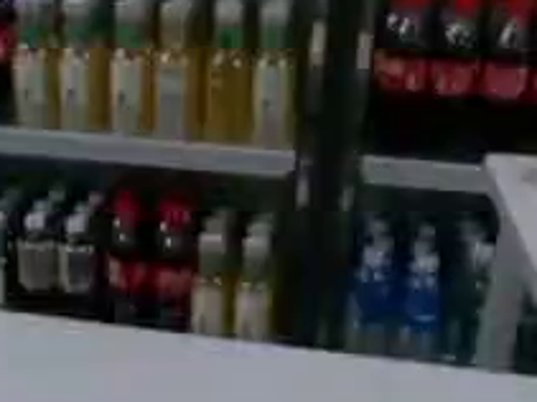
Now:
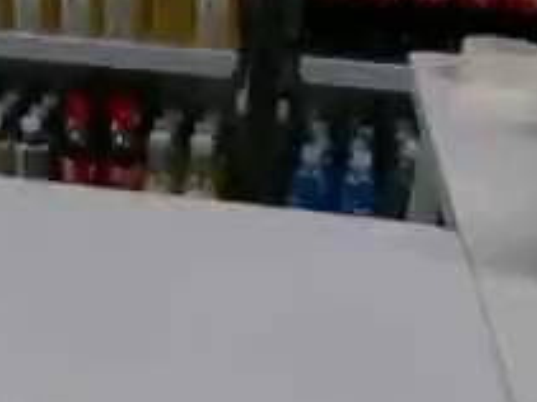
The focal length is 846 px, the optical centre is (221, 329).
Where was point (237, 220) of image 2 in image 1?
[330, 375]
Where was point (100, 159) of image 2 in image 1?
[148, 261]
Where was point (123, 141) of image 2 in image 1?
[172, 243]
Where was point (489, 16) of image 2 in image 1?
out of view
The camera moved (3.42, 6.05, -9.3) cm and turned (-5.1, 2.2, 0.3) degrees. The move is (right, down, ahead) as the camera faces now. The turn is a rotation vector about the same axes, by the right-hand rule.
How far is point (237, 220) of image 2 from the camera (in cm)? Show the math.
Same point in image 1: (330, 375)
Lens distortion: small
Without the rotation = (330, 375) rotated by (5.1, -2.2, -0.3) degrees = (297, 299)
Shift in y = 299 - 220 = 79 px
Pixels from centre = 299 - 329 = -30 px
Depth = (focal length × move down - pixels from centre × move ahead) / shift = (846 × 6.05 - (-30) × (-9.3)) / 79 = (5118.3 - 279) / 79 = 4839.3 / 79 = 61.3 cm
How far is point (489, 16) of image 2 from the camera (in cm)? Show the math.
Same point in image 1: out of view, so can't triangulate
Estimated depth ≈ 128.3 cm
